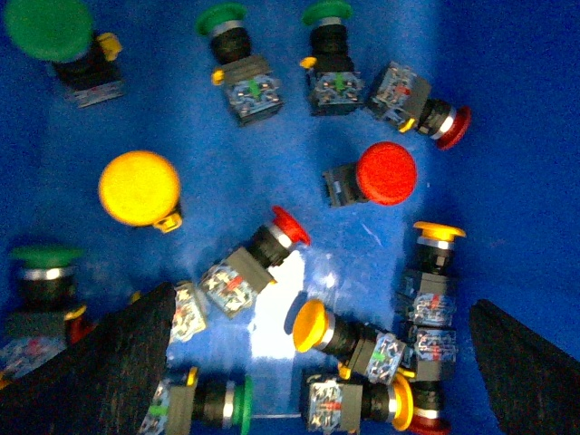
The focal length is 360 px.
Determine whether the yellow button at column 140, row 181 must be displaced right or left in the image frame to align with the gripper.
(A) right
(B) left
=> A
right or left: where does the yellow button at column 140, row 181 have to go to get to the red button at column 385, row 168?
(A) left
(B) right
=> B
